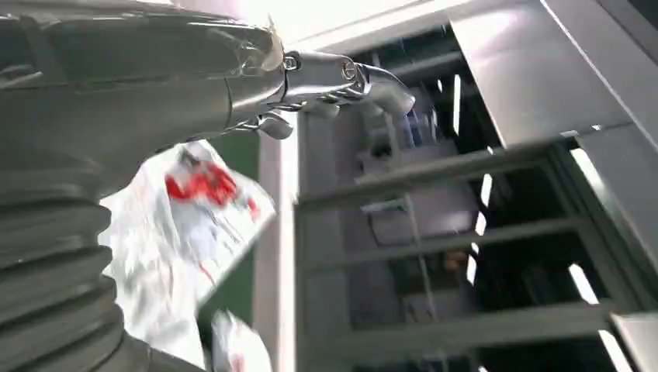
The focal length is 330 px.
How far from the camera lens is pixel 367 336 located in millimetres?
2043

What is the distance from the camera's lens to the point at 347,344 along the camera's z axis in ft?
6.799

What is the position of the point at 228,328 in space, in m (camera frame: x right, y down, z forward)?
(-0.161, 0.214, 0.499)

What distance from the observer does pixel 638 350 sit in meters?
1.598

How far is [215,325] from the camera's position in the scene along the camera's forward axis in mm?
493

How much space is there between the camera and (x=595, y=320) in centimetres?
171.9

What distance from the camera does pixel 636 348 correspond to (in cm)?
160.4

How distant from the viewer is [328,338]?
2120 millimetres

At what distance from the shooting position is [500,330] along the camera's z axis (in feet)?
5.982

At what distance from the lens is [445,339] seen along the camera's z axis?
6.218 ft
